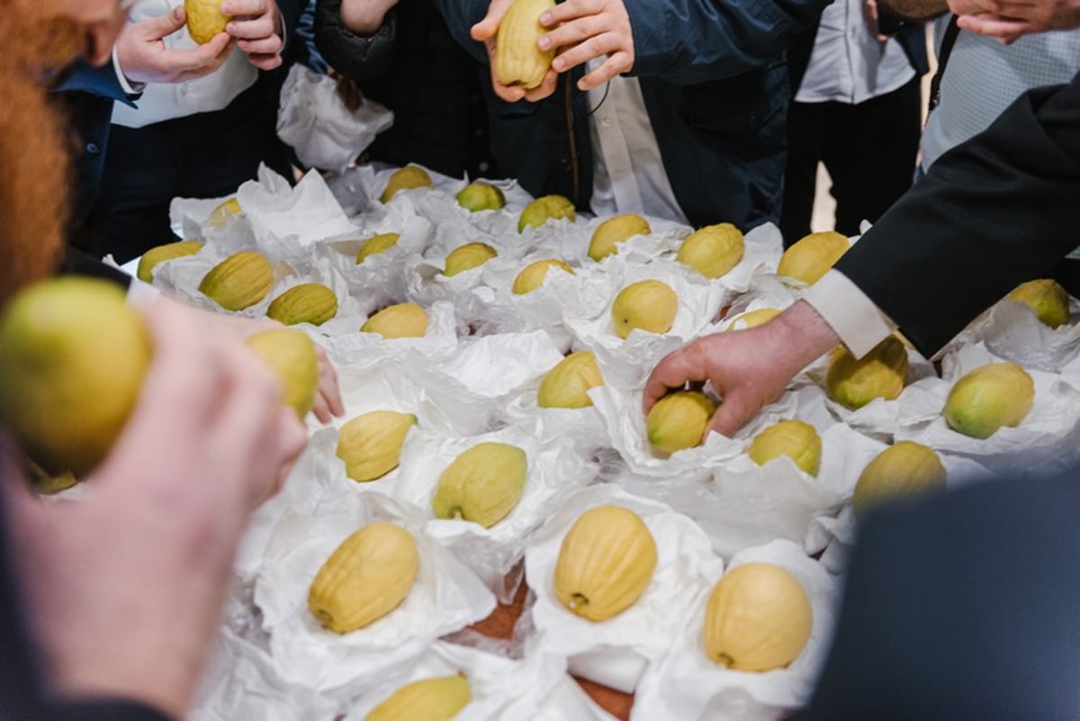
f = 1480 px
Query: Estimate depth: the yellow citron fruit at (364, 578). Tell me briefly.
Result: 1.26 m or so.
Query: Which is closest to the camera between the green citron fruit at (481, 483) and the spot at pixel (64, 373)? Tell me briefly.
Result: The spot at pixel (64, 373), I think.
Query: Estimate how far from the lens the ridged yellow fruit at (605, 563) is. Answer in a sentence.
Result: I'd estimate 1.26 m.
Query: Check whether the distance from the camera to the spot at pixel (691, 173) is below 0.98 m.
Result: no
